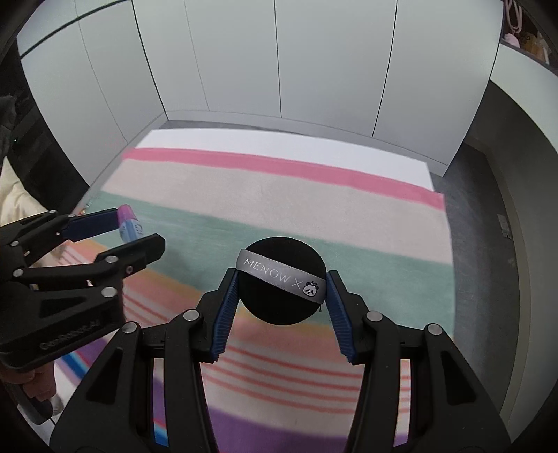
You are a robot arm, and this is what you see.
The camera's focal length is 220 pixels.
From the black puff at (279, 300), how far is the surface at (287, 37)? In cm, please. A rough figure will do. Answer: 96 centimeters.
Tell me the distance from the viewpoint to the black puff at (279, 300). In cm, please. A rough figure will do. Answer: 11 centimeters.
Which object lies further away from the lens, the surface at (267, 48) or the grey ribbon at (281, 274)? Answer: The surface at (267, 48).
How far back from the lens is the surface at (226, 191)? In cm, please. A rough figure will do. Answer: 26 centimeters.
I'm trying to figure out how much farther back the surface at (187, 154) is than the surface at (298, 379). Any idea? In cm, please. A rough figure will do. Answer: 17 centimeters.
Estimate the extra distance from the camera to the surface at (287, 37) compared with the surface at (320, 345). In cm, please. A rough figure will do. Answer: 49 centimeters.
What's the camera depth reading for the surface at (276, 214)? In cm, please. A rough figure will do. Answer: 24 centimeters.
